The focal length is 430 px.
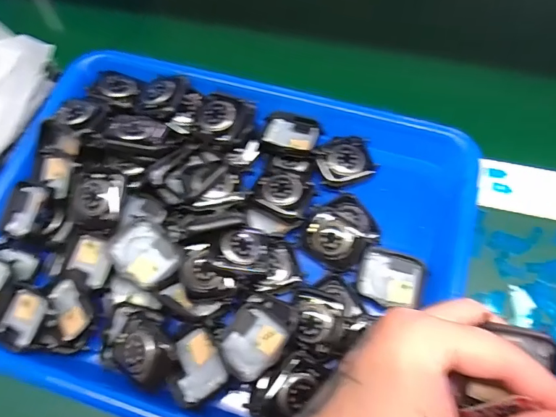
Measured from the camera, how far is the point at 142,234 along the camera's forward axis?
11.48 inches

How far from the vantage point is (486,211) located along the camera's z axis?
323mm

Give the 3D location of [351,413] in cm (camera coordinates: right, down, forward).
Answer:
(2.8, 7.9, 16.7)

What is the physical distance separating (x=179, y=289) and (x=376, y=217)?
0.152 metres

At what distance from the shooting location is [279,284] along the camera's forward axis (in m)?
0.295

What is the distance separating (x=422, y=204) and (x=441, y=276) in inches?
2.26

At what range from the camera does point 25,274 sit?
297mm

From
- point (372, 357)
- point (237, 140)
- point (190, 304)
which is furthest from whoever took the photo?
point (237, 140)

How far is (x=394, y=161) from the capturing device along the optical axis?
0.327 meters

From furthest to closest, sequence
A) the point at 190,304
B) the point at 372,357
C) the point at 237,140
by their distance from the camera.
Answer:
the point at 237,140
the point at 190,304
the point at 372,357

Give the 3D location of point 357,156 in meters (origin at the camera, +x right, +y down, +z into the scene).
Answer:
(0.059, -0.039, 0.321)

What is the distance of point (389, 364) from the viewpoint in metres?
0.172

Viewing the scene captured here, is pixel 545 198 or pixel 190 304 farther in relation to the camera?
pixel 545 198

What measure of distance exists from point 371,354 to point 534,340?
0.258 ft

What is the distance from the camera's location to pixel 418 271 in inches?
11.74

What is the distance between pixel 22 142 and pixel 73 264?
105 millimetres

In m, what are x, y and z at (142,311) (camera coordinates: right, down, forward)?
(-0.088, 0.067, 0.278)

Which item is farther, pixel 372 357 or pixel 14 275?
pixel 14 275

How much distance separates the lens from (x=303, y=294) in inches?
11.15

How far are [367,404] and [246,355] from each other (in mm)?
122

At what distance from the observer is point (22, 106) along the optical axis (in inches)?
12.62

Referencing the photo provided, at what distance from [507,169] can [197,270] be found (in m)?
0.246

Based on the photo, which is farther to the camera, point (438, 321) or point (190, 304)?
point (190, 304)
